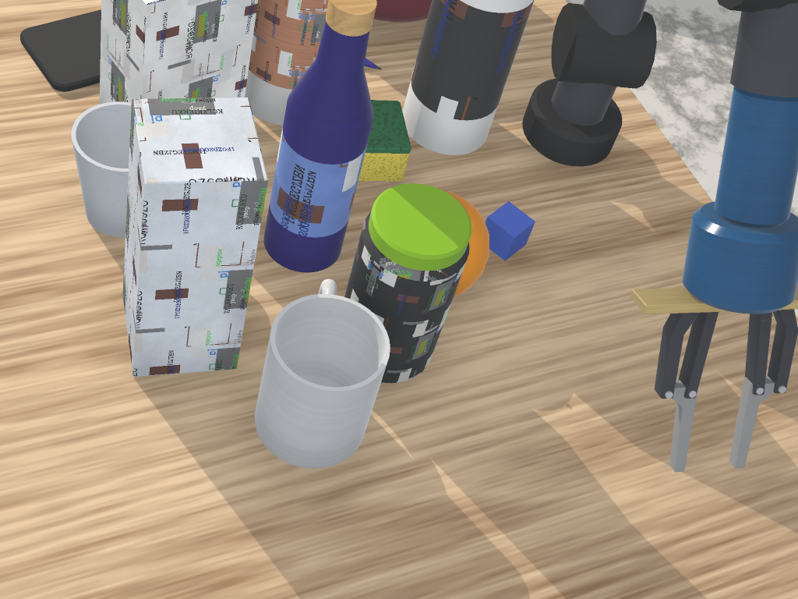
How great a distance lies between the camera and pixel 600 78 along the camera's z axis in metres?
1.01

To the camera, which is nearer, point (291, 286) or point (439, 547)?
point (439, 547)

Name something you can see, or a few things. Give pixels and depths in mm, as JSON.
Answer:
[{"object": "jar", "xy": [411, 270], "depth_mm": 800}, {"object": "box", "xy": [190, 232], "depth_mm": 752}]

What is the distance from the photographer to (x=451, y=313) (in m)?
0.95

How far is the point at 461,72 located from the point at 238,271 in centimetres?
29.5

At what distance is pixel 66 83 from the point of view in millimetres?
1008

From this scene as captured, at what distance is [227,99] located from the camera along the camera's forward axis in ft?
2.52

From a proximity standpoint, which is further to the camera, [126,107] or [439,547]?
[126,107]

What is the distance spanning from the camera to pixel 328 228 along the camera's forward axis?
0.91 metres

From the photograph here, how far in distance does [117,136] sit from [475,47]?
0.28 m

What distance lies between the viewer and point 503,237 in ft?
3.21

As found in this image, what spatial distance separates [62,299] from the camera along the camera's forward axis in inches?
34.81

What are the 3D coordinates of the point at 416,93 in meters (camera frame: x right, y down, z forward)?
(0.014, -0.169, 1.031)

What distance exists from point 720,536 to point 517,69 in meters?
0.48

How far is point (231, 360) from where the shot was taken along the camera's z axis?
86.6cm

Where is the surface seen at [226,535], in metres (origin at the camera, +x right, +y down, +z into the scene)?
(-0.109, 0.149, 0.794)

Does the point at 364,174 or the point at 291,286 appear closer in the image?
the point at 291,286

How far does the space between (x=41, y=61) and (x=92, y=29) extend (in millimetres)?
59
